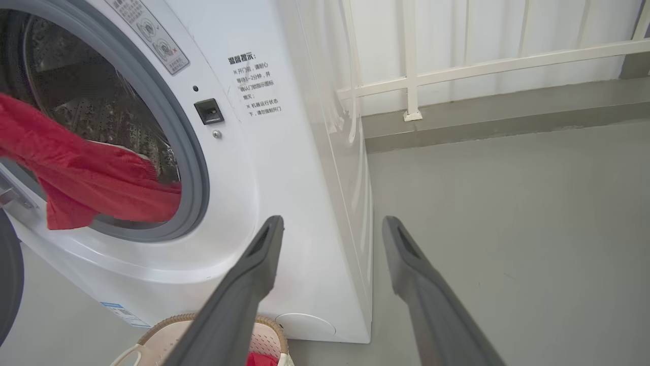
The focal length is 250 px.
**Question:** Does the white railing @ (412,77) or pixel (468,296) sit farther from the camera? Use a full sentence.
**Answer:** Comparing the white railing @ (412,77) with pixel (468,296), the object at greater depth is the white railing @ (412,77).

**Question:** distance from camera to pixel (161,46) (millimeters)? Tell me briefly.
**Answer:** Pixel (161,46) sits 204 mm from the camera.

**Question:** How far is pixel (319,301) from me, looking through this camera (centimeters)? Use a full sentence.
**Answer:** Relative to the camera, pixel (319,301) sits at a depth of 37.8 cm.

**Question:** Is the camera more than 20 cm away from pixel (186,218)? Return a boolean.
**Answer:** True

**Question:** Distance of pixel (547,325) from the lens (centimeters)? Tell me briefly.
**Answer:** The camera sees pixel (547,325) at a depth of 42.0 cm.

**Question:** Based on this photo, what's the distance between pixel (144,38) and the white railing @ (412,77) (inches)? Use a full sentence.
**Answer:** The real-world distance between pixel (144,38) and the white railing @ (412,77) is approximately 39.4 in.

